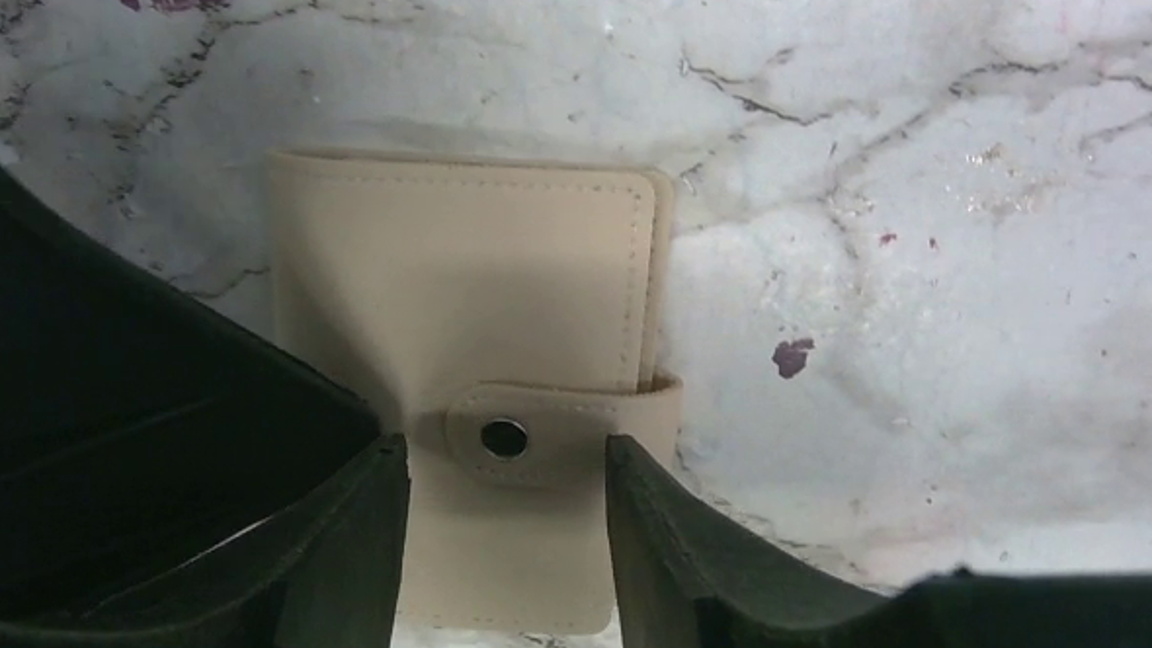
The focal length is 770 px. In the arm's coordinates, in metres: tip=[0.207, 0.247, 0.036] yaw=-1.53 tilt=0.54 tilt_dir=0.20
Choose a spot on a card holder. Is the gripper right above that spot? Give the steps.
Card holder: pixel (467, 303)
Going straight down, the gripper lands at: (509, 435)
Error right in the picture ≈ -0.007 m
Error up in the picture ≈ 0.027 m
Picture right, in the arm's axes = (cos(yaw), sin(yaw)) = (cos(-1.53), sin(-1.53)) = (0.041, -0.999)
Picture up, in the arm's axes = (-sin(yaw), cos(yaw)) = (0.999, 0.041)
Move = error right * picture right + error up * picture up = -0.007 * (0.041, -0.999) + 0.027 * (0.999, 0.041) = (0.027, 0.008) m
New position = tip + move = (0.207, 0.247) + (0.027, 0.008) = (0.234, 0.255) m
Length of the move = sqrt(0.027^2 + 0.008^2) = 0.028 m
Lined up (within 0.02 m)? 0.028 >= 0.02, so no
